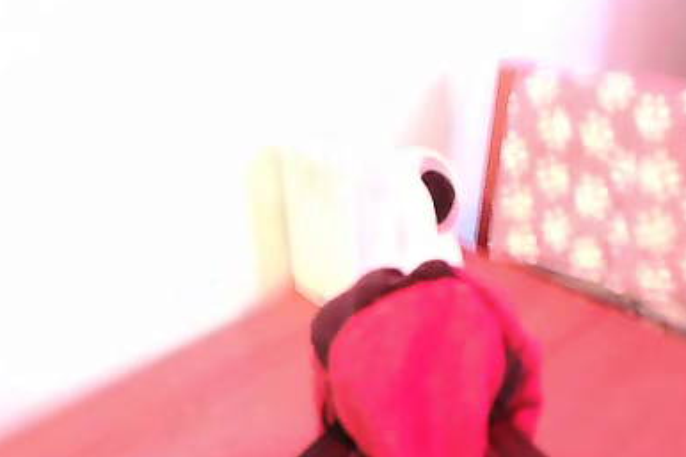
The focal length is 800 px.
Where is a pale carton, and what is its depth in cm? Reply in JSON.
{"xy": [313, 223], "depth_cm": 66.7}
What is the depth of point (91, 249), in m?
0.58
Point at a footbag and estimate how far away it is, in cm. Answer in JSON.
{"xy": [416, 400], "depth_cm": 10.1}
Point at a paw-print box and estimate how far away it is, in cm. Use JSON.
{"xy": [656, 198], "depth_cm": 63.3}
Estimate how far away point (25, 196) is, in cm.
53.2
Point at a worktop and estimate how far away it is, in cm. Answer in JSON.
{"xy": [134, 447], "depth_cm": 56.5}
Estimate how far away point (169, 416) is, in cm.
59.2
